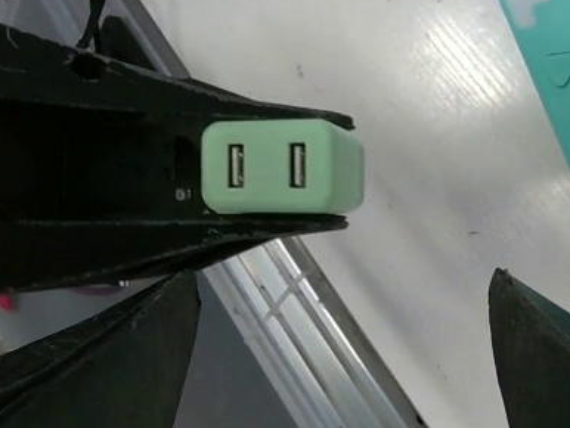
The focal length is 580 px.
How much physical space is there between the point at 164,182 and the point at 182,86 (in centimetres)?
3.0

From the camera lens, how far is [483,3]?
0.30 meters

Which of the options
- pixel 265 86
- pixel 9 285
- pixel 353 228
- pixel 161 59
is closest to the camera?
pixel 9 285

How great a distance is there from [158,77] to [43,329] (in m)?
0.63

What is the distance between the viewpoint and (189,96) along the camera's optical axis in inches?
7.11

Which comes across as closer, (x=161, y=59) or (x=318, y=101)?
(x=318, y=101)

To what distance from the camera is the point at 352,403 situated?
1.316 ft

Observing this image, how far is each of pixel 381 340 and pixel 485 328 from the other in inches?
3.01

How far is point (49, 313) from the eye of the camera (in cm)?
71.8

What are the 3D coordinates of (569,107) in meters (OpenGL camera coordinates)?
(0.125, 0.047, -0.242)

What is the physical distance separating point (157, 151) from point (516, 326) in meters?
0.12

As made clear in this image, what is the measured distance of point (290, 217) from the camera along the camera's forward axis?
0.19 metres

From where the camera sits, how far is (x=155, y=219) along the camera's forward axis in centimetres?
18.2

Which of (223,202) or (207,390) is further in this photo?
(207,390)

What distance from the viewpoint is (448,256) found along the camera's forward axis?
0.34 m

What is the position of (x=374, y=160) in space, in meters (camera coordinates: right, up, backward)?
(0.057, 0.034, -0.365)

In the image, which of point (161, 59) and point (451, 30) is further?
point (161, 59)

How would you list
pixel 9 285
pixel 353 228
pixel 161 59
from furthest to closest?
1. pixel 161 59
2. pixel 353 228
3. pixel 9 285

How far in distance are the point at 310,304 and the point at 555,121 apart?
0.743 ft

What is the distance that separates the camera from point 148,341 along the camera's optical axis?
12.0 cm

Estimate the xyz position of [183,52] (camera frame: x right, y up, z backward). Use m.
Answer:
(-0.081, 0.132, -0.487)

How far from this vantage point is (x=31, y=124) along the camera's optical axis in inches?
6.86

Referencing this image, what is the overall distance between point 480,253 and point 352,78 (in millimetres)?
138
